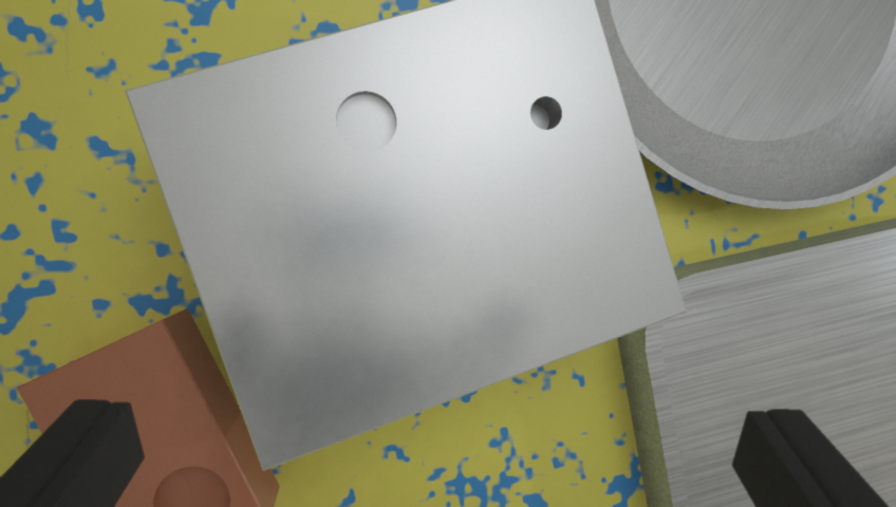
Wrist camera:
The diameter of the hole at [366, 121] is 14 millimetres.
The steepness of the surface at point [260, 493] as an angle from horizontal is 89 deg.
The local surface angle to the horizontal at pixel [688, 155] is 26 deg.
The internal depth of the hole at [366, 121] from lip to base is 3 millimetres.
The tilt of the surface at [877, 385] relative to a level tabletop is 0 deg.
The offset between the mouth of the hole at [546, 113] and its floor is 10 millimetres.
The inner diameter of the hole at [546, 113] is 8 millimetres.
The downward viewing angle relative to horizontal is 81 deg.
